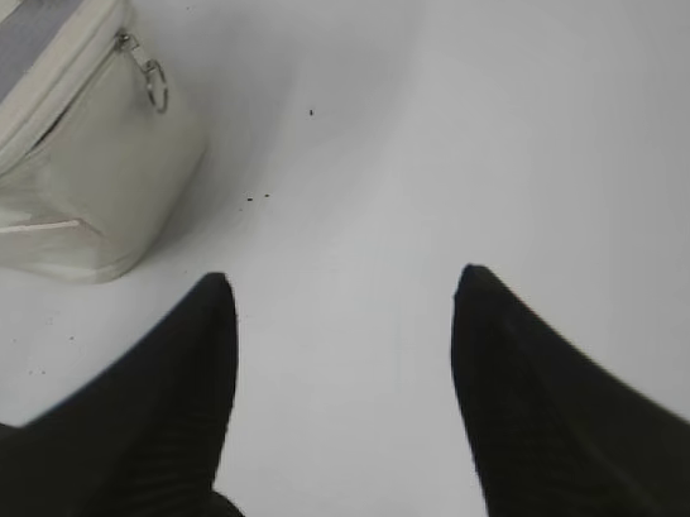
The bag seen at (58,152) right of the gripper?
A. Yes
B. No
B
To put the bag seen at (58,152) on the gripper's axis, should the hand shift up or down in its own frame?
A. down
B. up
A
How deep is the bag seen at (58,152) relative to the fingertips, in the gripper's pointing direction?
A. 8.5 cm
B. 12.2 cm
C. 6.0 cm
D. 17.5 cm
D
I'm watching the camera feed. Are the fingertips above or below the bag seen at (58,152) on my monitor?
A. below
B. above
A
